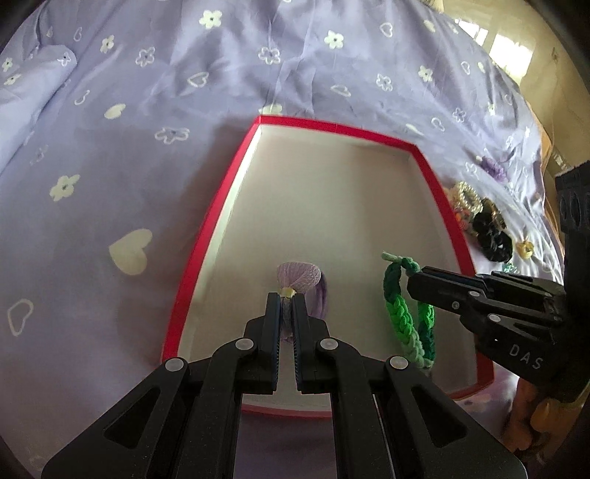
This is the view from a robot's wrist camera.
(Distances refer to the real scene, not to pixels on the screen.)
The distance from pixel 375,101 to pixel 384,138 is 5.9 inches.
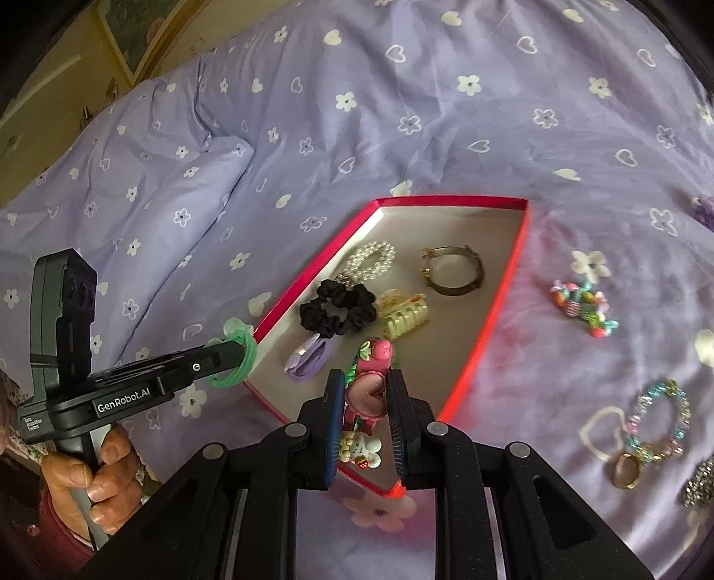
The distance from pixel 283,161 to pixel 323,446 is 25.0 inches.
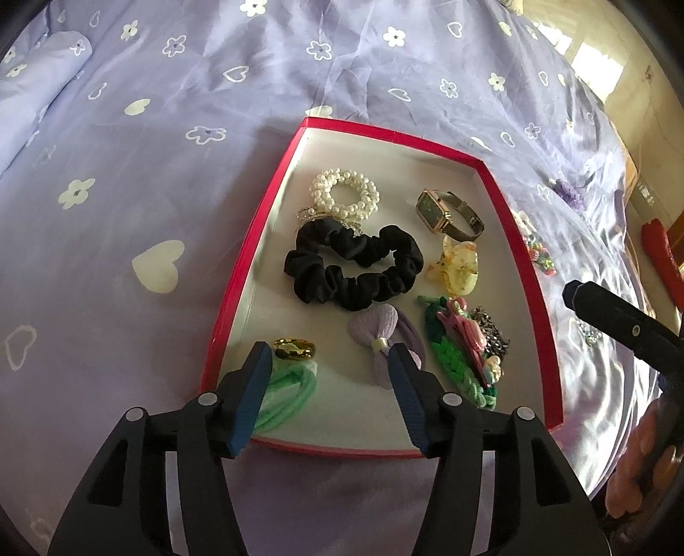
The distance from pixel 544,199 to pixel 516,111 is 10.4 inches.
